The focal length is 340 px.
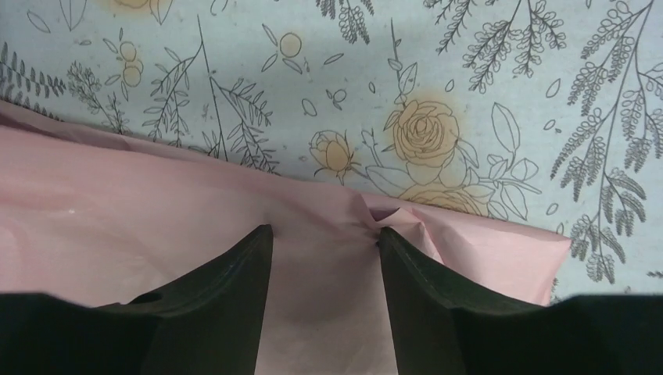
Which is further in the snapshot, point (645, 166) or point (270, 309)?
point (270, 309)

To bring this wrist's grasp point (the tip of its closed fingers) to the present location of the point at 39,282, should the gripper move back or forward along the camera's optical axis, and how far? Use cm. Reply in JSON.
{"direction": "forward", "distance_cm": 2.6}

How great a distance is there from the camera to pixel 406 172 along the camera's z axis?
0.14 m

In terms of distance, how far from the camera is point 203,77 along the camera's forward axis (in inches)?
5.78

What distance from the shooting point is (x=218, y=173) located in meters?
0.15

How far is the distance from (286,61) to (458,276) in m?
0.10

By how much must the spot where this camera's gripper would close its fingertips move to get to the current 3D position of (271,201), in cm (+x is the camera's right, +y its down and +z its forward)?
(-2.5, -1.4, 0.0)

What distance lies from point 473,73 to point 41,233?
21.4cm

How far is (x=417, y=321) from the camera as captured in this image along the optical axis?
0.09 meters

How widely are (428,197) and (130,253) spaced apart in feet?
0.47

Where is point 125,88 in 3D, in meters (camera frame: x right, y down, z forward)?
(-0.097, -0.048, 0.155)

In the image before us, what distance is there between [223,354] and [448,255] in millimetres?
99

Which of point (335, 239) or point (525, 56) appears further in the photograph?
point (335, 239)

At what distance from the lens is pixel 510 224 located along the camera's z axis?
0.14m

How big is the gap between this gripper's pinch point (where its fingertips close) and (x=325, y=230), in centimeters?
0.2

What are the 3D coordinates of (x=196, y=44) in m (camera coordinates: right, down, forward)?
(-0.059, -0.063, 0.143)

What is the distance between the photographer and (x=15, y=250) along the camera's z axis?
0.562 feet

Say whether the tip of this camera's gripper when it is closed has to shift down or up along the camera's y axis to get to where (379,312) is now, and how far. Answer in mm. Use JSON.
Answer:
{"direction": "down", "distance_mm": 38}

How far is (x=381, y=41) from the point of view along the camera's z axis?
0.423 ft

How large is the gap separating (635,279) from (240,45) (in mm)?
191

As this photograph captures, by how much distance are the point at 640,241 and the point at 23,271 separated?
0.951ft

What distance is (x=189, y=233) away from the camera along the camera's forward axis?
157 mm

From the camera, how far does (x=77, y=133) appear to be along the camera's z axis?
16.4cm

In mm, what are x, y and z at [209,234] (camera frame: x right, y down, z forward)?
(-57, 20, 156)

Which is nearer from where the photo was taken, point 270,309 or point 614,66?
point 614,66

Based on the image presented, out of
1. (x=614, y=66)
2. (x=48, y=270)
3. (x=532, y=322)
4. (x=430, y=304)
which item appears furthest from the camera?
(x=48, y=270)

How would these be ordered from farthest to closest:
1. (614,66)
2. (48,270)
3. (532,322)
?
(48,270), (614,66), (532,322)
